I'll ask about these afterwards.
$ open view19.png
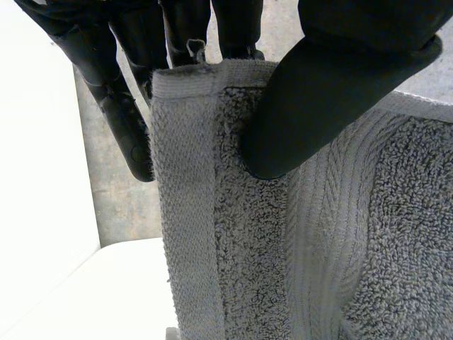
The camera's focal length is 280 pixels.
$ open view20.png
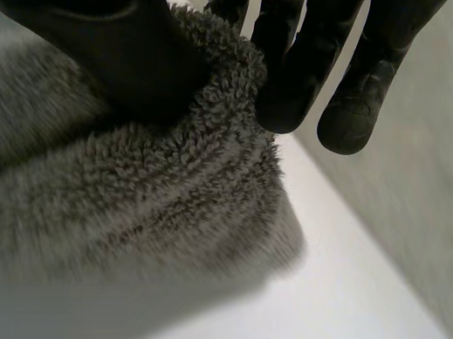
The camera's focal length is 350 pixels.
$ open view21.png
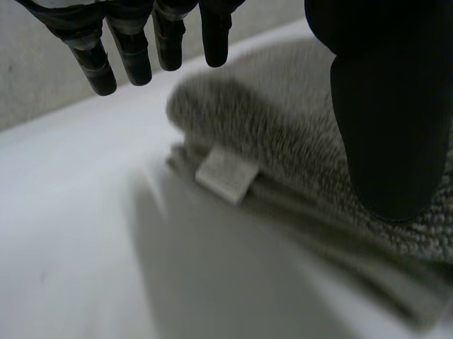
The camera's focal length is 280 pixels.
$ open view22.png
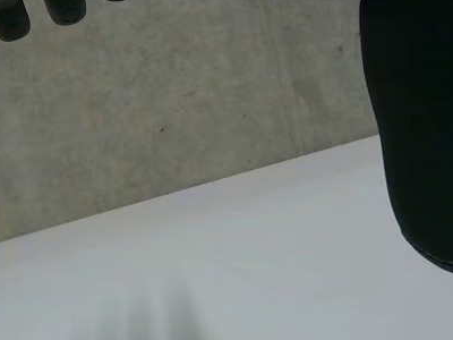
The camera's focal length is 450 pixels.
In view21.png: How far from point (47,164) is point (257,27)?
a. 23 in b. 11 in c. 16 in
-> a
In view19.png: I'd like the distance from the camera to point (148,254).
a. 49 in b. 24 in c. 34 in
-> b
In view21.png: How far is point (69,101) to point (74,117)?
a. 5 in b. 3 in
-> a
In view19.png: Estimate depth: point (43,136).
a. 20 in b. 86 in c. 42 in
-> a
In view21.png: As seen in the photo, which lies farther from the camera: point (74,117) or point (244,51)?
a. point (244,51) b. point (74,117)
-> a
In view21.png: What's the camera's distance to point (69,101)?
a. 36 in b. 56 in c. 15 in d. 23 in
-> d
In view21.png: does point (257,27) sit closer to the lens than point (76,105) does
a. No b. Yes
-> a
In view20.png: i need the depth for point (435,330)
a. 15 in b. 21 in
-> b
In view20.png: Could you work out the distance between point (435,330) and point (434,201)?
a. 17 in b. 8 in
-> b
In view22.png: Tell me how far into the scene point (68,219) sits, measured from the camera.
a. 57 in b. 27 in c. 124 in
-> b
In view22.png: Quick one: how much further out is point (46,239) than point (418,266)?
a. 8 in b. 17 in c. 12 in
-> c
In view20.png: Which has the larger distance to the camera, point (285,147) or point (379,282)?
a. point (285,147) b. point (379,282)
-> a
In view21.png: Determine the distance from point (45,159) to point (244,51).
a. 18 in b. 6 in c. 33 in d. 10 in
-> a
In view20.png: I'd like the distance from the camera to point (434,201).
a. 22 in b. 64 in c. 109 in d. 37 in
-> a
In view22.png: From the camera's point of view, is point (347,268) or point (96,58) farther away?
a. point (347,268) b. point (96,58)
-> b
